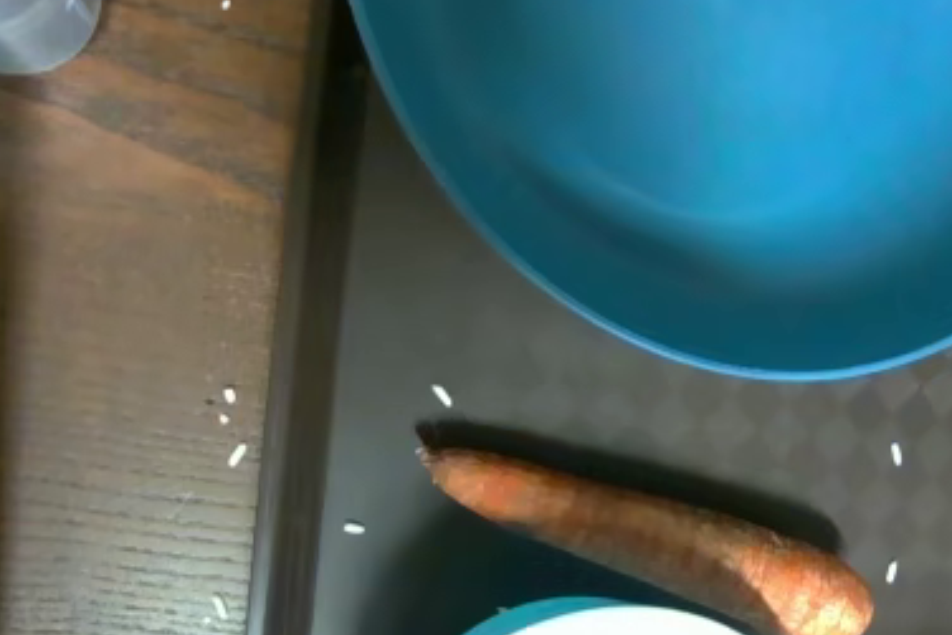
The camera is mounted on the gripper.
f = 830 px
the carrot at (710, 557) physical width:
22 mm
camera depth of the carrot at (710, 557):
218 mm
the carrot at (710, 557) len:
126 mm
